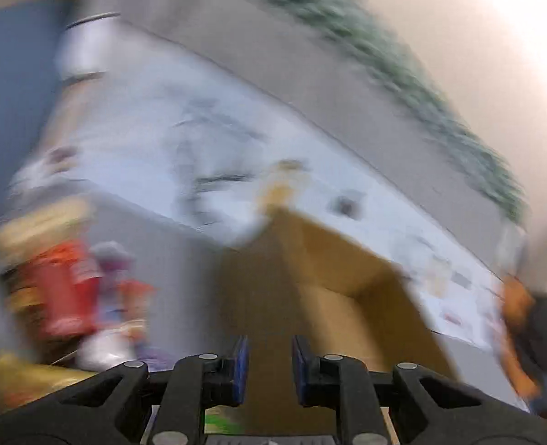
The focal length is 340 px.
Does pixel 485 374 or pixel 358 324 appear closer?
pixel 358 324

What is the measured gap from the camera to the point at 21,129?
245 mm

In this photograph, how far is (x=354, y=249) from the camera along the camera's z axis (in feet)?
1.67

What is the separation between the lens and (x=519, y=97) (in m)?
0.95

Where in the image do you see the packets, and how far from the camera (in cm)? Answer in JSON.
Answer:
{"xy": [62, 293], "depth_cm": 24.1}

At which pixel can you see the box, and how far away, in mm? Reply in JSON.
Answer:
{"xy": [350, 274], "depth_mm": 547}

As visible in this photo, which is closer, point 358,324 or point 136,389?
point 136,389

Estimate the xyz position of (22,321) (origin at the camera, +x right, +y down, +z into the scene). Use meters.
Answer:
(-0.214, 0.077, 0.222)

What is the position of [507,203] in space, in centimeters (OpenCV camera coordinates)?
(88.8, -9.8, 107.4)

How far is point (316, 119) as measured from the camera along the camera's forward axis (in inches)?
25.04

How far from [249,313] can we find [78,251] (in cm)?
20.4

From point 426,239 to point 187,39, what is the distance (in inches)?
30.62

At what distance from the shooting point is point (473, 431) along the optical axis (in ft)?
0.17

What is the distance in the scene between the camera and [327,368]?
0.10 m

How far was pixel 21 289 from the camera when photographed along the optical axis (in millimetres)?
228

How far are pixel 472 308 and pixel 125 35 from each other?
130.3cm

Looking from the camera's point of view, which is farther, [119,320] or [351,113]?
[351,113]

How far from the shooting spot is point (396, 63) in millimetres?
648

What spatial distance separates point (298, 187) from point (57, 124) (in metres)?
0.45
